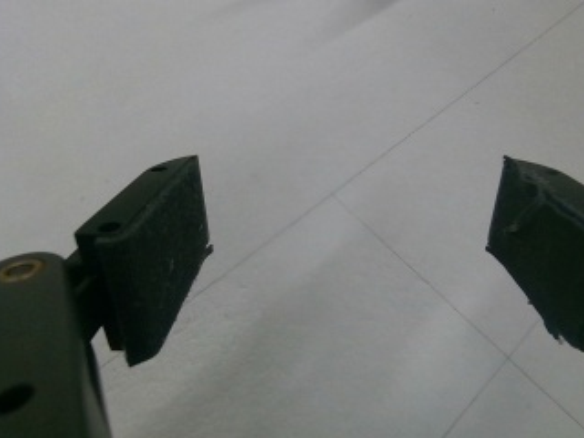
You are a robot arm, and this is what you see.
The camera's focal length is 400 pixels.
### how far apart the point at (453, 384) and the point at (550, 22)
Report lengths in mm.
225 millimeters

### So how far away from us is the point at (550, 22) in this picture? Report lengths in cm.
22.7 centimeters

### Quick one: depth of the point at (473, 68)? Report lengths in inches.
8.2 inches

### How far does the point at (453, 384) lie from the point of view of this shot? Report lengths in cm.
13.0 centimeters

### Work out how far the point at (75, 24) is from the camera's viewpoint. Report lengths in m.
0.230 meters

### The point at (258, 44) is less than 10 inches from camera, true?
yes

